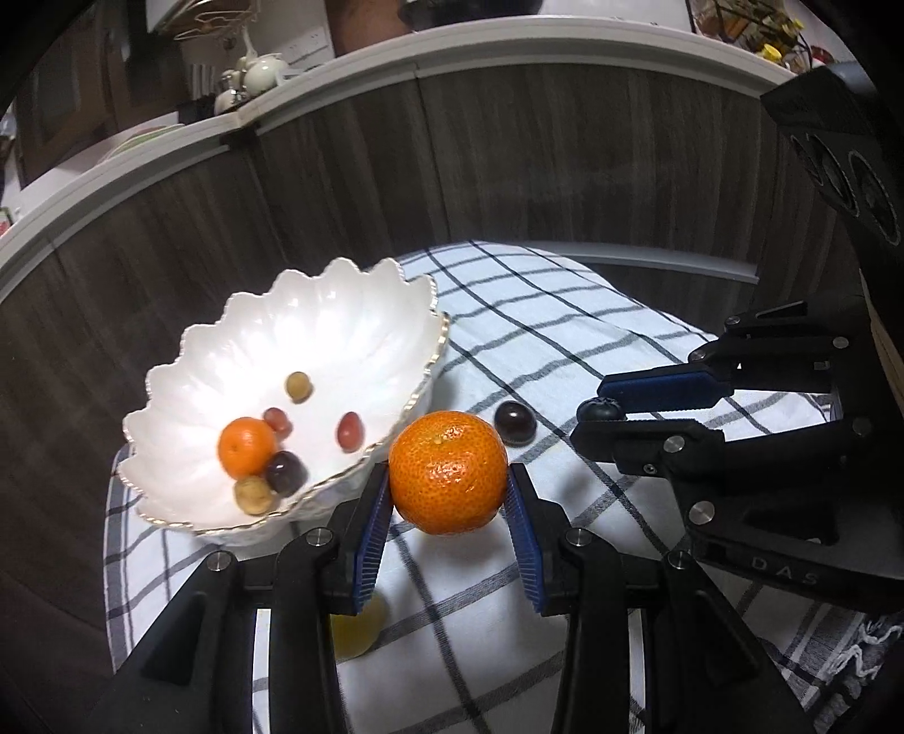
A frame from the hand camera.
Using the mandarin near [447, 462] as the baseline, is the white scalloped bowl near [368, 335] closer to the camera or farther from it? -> farther
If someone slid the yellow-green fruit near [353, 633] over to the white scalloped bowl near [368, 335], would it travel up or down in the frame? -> up
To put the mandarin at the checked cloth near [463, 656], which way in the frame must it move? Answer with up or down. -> down
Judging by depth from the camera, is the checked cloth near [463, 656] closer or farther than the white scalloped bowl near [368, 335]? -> closer
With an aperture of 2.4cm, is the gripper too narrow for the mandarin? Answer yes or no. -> yes
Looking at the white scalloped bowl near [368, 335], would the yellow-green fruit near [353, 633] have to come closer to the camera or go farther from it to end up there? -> farther
